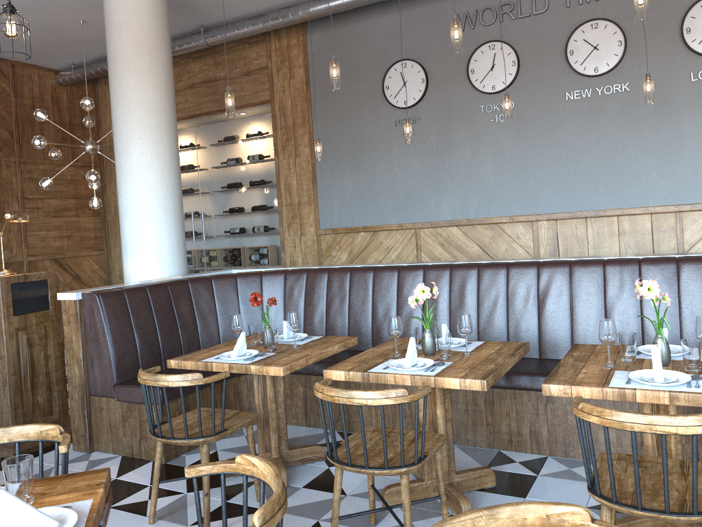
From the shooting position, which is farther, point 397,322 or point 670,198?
point 670,198

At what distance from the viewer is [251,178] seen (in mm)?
8152

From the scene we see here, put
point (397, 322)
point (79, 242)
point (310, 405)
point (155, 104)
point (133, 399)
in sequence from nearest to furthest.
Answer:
point (397, 322), point (133, 399), point (310, 405), point (155, 104), point (79, 242)

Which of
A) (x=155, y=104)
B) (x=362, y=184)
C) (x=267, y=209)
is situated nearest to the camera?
(x=155, y=104)

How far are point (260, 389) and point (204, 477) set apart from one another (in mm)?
794

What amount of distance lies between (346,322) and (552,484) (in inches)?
80.2

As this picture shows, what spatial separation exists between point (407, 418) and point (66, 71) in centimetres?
740

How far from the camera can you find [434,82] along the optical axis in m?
6.81

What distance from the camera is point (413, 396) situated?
2.46 meters

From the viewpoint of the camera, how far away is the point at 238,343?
357 cm

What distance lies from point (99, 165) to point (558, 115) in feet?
22.5

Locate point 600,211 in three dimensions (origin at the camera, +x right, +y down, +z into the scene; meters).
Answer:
(2.45, -0.26, 5.96)

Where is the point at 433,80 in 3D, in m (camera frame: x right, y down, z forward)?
(0.93, -1.76, 6.81)

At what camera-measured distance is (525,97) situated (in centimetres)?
634

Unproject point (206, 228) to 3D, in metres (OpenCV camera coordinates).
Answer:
(-2.04, -0.12, 8.58)

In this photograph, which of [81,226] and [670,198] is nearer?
[670,198]

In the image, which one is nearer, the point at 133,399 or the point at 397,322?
the point at 397,322

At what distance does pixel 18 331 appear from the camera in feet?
14.5

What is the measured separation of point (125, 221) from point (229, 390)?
205cm

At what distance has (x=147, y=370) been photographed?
3.28 meters

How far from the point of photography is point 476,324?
14.3 feet

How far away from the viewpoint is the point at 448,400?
327 centimetres

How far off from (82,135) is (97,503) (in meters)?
8.59
